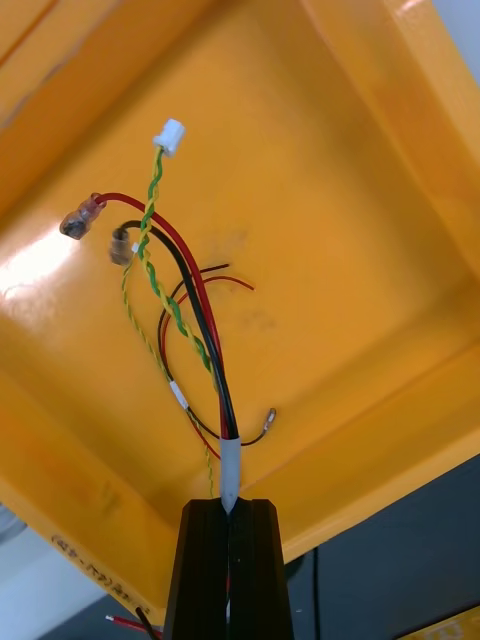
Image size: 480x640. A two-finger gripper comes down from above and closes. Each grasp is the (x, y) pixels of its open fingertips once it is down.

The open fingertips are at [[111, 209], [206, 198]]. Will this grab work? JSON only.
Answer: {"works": true}

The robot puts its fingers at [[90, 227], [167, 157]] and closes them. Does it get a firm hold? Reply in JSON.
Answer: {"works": false, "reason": "finger_hits_object"}

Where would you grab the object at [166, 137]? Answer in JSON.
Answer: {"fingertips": [[136, 182], [187, 200]]}

